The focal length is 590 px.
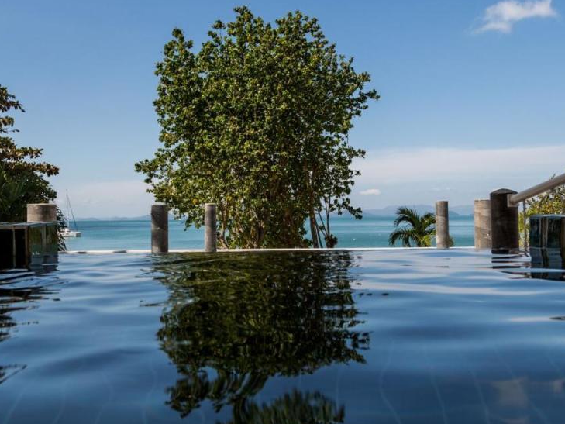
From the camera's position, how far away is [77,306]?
3.20m

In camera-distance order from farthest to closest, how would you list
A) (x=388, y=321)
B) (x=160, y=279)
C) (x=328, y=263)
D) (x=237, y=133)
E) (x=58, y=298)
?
1. (x=237, y=133)
2. (x=328, y=263)
3. (x=160, y=279)
4. (x=58, y=298)
5. (x=388, y=321)

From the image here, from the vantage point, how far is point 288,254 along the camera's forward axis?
7.60 m

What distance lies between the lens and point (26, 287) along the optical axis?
157 inches

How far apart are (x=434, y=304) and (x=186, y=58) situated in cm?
1602

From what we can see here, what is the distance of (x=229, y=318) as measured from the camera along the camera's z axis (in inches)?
110

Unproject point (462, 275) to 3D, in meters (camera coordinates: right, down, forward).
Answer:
(1.44, 0.51, 4.75)

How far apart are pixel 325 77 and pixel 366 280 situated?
1421cm

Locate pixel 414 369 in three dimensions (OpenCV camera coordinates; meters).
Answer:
(0.41, 0.49, 1.87)

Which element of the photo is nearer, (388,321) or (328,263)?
(388,321)

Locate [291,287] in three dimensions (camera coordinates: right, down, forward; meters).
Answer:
(0.06, 0.51, 3.99)

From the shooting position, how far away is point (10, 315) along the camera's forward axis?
2890 mm

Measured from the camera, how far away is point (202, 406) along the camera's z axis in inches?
60.7

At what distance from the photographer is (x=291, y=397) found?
1.62 meters

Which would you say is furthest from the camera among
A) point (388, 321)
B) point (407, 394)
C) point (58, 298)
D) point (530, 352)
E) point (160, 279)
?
point (160, 279)

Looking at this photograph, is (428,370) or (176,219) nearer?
(428,370)

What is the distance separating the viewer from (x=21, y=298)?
11.3ft

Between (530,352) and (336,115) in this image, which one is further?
(336,115)

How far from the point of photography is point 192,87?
17.8 metres

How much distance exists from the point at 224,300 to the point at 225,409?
1896 millimetres

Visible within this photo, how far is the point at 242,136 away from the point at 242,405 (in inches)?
607

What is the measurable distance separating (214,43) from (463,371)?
17.4m

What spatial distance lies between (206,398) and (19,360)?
79cm
